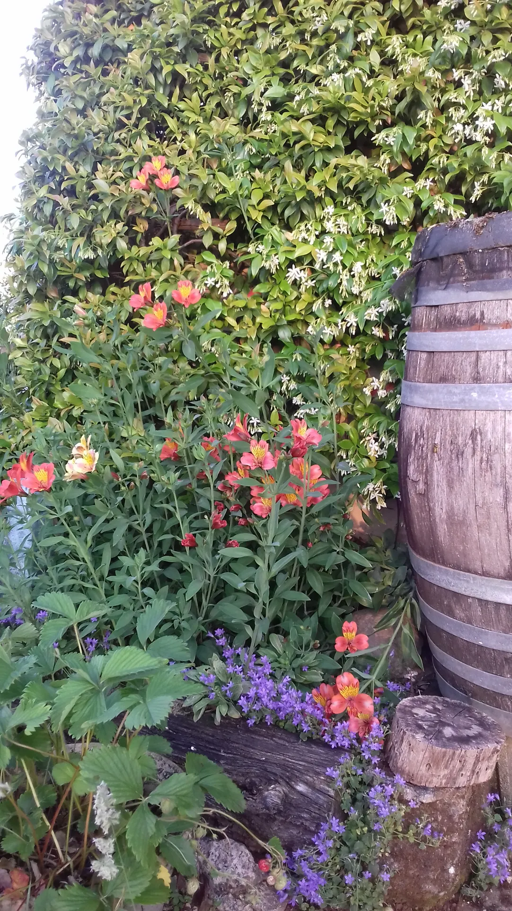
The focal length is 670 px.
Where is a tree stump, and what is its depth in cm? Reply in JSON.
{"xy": [443, 743], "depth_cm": 111.9}
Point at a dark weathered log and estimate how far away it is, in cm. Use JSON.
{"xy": [264, 773], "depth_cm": 119.4}
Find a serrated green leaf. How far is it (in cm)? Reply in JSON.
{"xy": [113, 772], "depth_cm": 85.3}
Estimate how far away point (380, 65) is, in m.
1.650
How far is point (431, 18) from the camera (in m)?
1.556
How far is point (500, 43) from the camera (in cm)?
147.5
